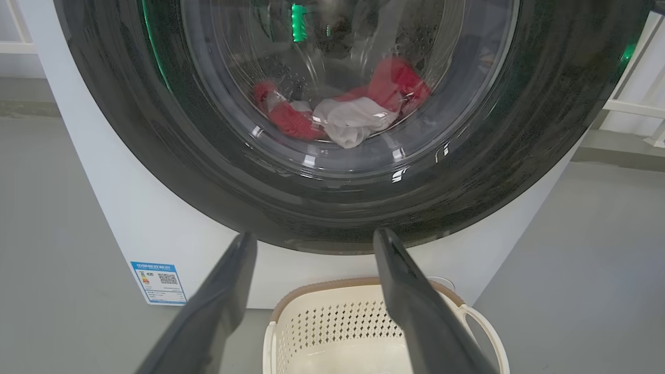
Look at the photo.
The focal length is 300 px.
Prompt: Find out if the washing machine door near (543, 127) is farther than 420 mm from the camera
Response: No

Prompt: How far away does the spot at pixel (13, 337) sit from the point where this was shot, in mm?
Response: About 434 mm

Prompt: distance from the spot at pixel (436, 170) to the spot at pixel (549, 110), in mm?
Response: About 114 mm

